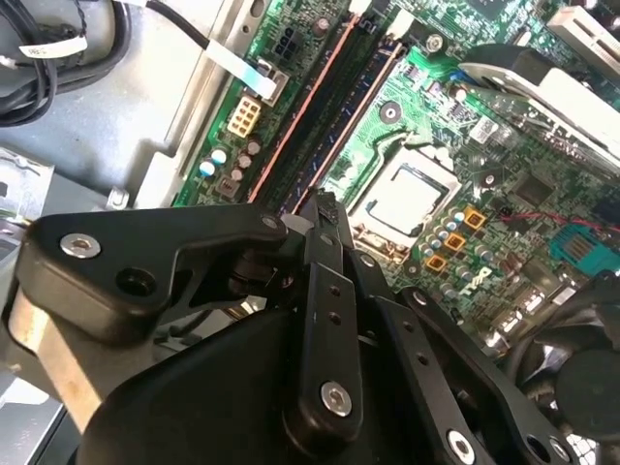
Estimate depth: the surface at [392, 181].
0.223 m.
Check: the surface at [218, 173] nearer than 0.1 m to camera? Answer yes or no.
No.
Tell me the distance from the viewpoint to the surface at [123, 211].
0.083 m.
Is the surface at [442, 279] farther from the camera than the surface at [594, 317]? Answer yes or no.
Yes.
